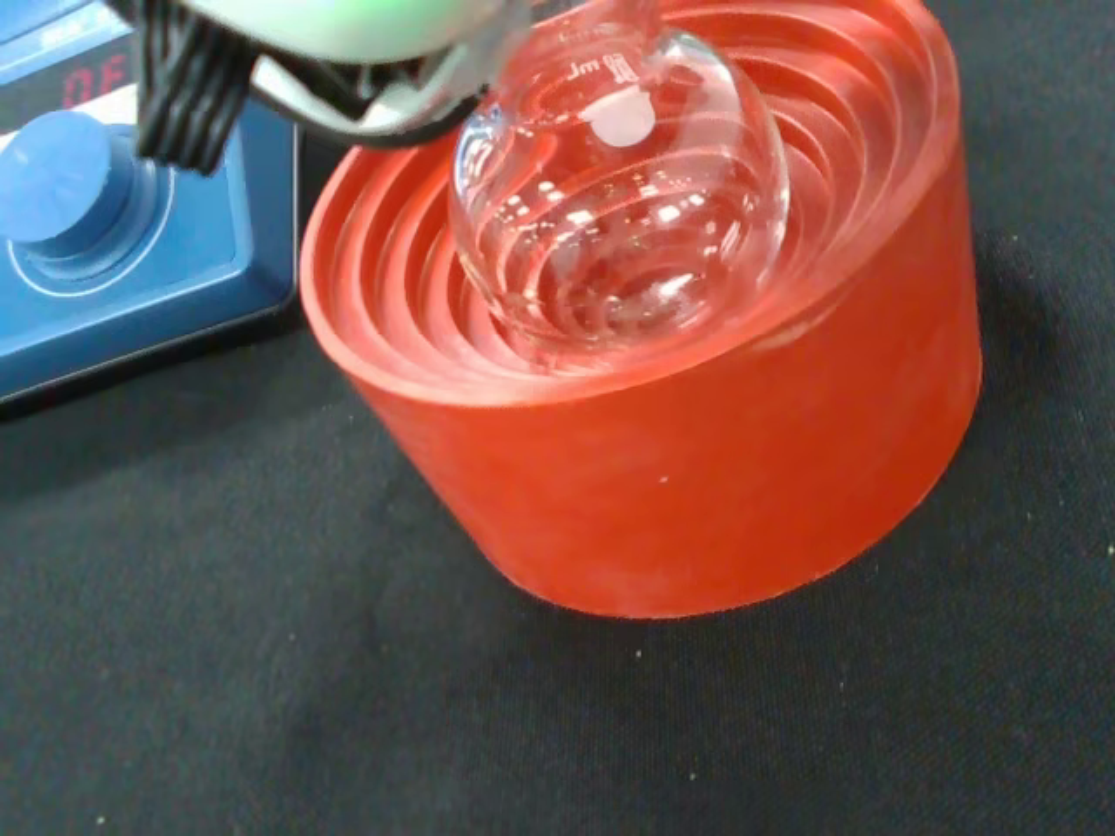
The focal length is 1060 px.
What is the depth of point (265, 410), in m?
0.218
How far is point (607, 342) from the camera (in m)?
0.157
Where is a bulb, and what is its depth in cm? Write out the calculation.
Pixel: (621, 183)
Edges: (451, 217), (779, 135)
Apparent size = √((779 − 451)² + (217 − 135)²) = 338 px
Actual size ≈ 4.8 cm
Distance = focal length × actual size ÷ apparent size = 1060 × 4.8 ÷ 338 = 15.1 cm
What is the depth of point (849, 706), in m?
0.138
